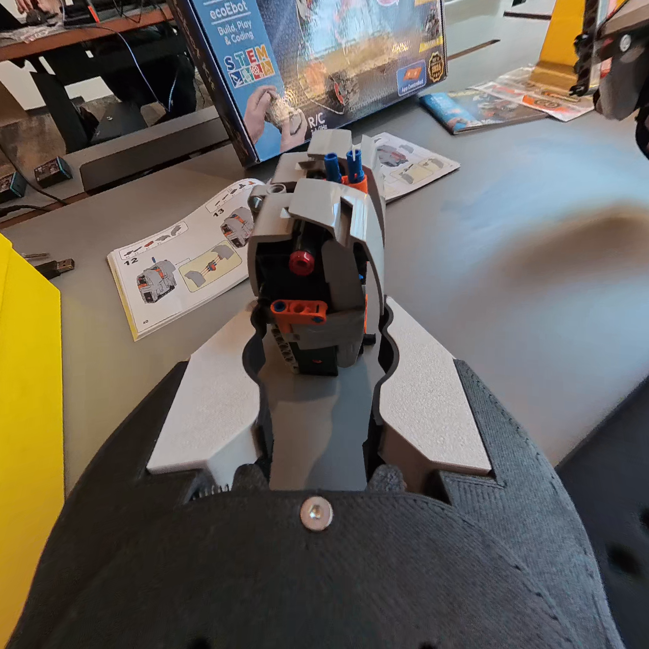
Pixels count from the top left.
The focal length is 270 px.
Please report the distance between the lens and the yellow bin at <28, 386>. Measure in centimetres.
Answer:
It's roughly 16.5 centimetres from the lens.
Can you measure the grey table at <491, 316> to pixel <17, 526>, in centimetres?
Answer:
Around 28.4 centimetres, point to point.
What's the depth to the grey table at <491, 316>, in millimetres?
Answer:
It's about 193 millimetres away.
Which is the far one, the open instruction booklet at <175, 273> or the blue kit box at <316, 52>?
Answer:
The blue kit box is the farther one.
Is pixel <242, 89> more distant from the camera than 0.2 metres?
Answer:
Yes
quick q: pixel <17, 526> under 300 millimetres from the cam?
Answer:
Yes
